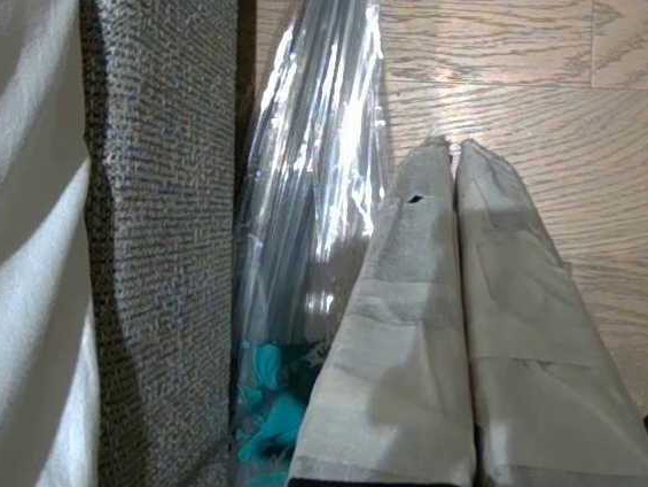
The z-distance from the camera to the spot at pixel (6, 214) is 216 mm.
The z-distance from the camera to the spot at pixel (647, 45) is 558 mm.
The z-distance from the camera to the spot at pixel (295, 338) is 519 mm.
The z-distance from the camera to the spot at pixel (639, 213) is 567 mm.
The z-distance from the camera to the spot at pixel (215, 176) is 424 mm.
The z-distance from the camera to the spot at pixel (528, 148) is 574 mm.
